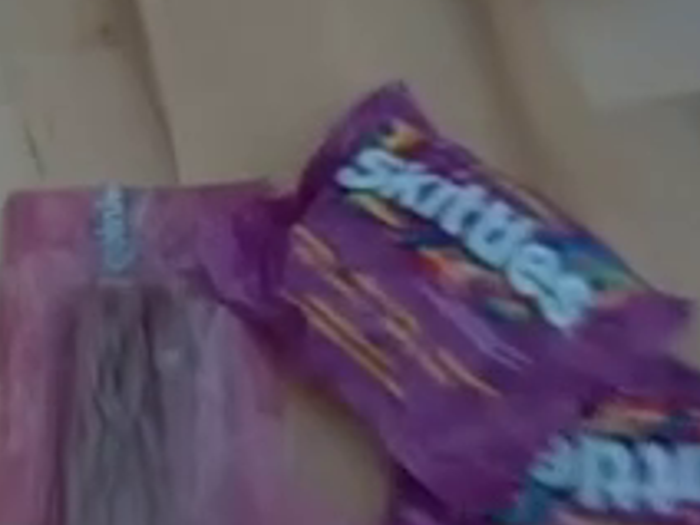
Please estimate how far the point at <622, 331> lies from the purple packet at <123, 417>. Tell me briefly.
About 9.8 centimeters.
For this image, determine the depth of the purple packet at <123, 417>. Tell me briefly.
Somewhere near 21.3 centimeters.
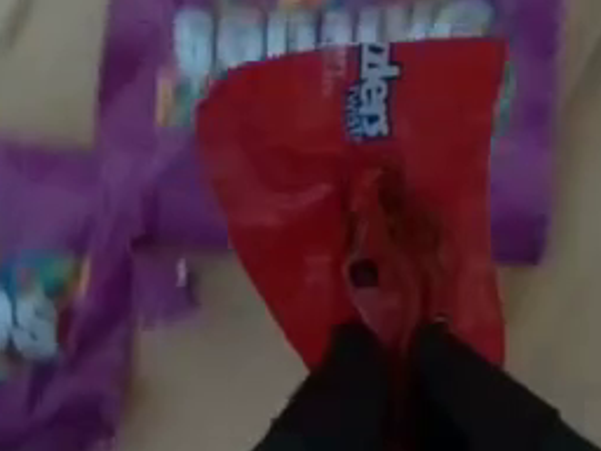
Please estimate how far the point at <174, 165> lies from the red candy packet at <350, 172>. Tell me briefly.
About 5.2 centimeters.
For this image, determine the depth of the point at <278, 365>. Tell me briefly.
Somewhere near 14.7 centimeters.
